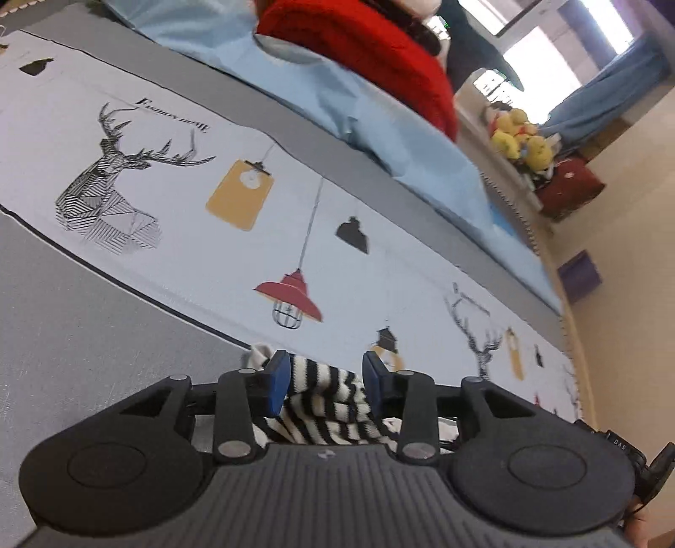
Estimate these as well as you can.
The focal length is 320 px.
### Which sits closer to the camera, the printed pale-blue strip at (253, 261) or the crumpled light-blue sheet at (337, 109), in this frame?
printed pale-blue strip

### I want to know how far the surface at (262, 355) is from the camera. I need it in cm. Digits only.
26.6

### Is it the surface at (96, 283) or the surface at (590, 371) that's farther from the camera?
surface at (590, 371)

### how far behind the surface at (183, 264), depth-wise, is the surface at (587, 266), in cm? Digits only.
86.5

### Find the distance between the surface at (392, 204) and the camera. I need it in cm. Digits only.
58.1

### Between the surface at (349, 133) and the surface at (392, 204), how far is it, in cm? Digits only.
17.7

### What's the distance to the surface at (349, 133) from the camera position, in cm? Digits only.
59.6

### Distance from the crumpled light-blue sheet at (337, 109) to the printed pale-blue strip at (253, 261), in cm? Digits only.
43.1

